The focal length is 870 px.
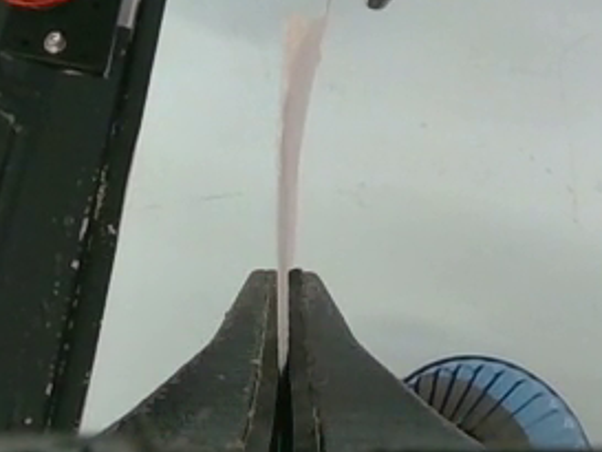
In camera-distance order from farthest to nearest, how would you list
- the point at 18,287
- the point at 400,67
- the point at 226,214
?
the point at 400,67, the point at 226,214, the point at 18,287

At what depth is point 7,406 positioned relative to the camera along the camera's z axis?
0.494 m

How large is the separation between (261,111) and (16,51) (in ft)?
0.554

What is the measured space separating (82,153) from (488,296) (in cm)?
28.4

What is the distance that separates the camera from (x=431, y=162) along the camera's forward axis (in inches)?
23.93

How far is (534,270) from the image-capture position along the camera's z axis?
1.948 ft

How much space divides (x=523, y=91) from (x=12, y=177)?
371 millimetres

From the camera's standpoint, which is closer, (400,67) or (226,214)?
(226,214)

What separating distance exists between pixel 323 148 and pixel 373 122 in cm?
4.4

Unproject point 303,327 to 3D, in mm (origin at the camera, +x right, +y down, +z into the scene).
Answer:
(0, 13, 113)

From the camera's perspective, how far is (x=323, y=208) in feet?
1.901

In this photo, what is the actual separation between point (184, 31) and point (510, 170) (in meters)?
0.253

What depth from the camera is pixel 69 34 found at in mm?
581

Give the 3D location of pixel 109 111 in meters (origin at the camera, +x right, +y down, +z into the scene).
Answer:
(-0.128, -0.077, 0.571)

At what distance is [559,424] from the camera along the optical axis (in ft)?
1.165

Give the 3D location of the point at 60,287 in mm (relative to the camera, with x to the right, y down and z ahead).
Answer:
(-146, 37, 524)

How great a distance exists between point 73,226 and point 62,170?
0.038 m

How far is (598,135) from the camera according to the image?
64.5 cm

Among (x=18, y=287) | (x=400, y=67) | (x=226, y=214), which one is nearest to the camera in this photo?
(x=18, y=287)

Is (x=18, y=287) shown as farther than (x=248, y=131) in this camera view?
No

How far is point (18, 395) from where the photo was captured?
0.498m

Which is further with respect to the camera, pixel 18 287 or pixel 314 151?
pixel 314 151

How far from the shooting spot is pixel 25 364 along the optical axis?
0.504 meters
